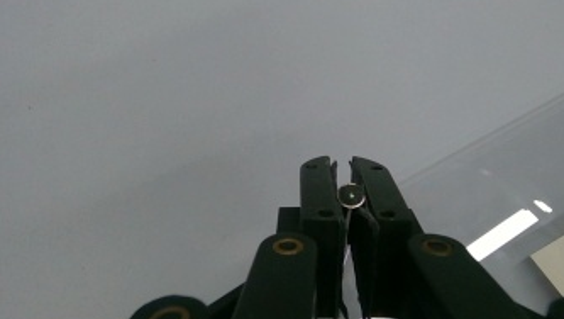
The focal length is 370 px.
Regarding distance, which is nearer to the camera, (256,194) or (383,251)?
(383,251)

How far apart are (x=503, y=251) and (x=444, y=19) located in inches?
4.73

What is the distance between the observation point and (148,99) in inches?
6.53

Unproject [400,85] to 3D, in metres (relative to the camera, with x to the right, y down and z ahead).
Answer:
(0.056, -0.035, 0.171)

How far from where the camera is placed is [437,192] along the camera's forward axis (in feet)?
0.493

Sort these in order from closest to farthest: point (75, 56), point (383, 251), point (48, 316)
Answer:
point (383, 251)
point (48, 316)
point (75, 56)

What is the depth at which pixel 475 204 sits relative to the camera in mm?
149

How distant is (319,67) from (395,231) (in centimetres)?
11.6

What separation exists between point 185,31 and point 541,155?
17.6 cm

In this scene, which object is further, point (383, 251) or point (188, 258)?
point (188, 258)

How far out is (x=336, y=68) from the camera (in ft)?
0.573

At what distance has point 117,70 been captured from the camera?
0.564 ft

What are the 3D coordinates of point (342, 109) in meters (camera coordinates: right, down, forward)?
(0.028, -0.023, 0.165)

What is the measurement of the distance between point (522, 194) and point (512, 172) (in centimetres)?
1.0

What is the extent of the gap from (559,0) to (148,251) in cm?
24.5

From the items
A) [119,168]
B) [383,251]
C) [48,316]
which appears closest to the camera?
[383,251]

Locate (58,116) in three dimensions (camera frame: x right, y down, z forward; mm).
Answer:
(-95, -18, 162)

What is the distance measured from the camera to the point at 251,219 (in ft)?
0.475

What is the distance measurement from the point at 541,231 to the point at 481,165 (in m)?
0.035

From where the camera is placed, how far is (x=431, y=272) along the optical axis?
0.206ft

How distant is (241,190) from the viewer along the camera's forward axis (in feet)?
0.490

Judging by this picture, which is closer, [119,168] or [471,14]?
[119,168]

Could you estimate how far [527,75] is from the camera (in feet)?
0.575
